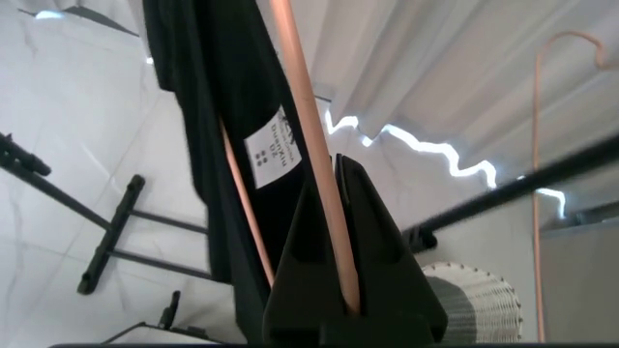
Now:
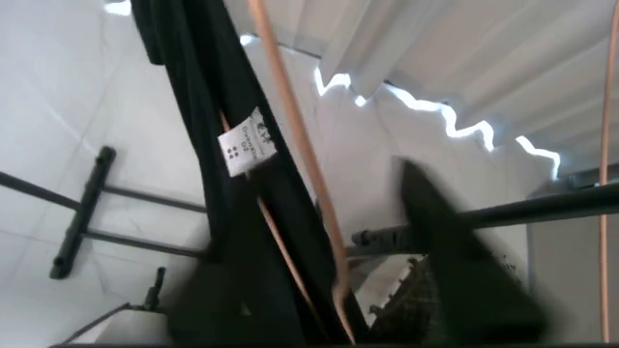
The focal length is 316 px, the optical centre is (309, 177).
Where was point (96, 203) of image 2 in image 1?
[124, 225]
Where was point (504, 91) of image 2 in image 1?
[500, 132]
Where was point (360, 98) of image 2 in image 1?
[366, 138]
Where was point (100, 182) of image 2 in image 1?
[129, 206]
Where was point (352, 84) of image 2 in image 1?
[359, 124]
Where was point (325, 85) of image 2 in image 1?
[334, 125]
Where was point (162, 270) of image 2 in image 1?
[178, 293]
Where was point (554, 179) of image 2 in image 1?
[561, 217]
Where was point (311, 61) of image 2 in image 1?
[323, 104]
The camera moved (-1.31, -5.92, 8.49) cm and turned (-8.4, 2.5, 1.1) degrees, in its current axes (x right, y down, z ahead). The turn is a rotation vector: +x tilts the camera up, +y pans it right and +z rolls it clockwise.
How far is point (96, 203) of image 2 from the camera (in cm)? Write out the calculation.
Match in image 1: (124, 225)
Lens distortion: small
Without the rotation = (124, 225) rotated by (8.4, -2.5, -1.1) degrees = (108, 183)
Parallax in y = 183 - 203 = -20 px
Pixels from centre = 183 - 177 = 6 px
Depth = (focal length * move down - pixels from centre * move ahead) / parallax = (316 * (-5.92) - 6 * 8.49) / (-20) = (-1870.72 - 50.94) / (-20) = -1921.66 / (-20) = 96.1 cm
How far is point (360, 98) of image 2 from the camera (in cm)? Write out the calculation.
Match in image 1: (366, 138)
Lens distortion: small
Without the rotation = (366, 138) rotated by (8.4, -2.5, -1.1) degrees = (352, 89)
Parallax in y = 89 - 98 = -9 px, too small to triangulate
Estimated depth ≈ 126.7 cm
